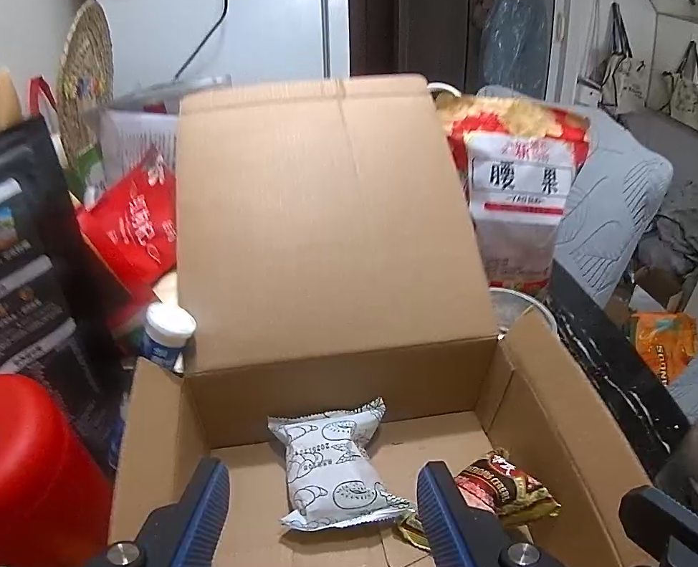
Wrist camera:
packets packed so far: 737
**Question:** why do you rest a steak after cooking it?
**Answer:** so it keeps its juices when cut

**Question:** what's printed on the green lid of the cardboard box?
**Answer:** the box's lid is plain brown cardboard, not green, and there's no visible print on it.

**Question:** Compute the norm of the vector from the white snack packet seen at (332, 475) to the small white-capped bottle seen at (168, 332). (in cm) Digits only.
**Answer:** 13.9

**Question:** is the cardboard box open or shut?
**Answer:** it's open, with its lid raised up at the back.

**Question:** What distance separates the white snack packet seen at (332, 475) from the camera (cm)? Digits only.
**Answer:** 26.4

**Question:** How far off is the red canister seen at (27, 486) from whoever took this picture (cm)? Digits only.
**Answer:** 14.9

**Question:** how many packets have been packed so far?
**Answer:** 737 packets

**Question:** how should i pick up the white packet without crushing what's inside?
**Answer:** grip it gently, without squeezing hard

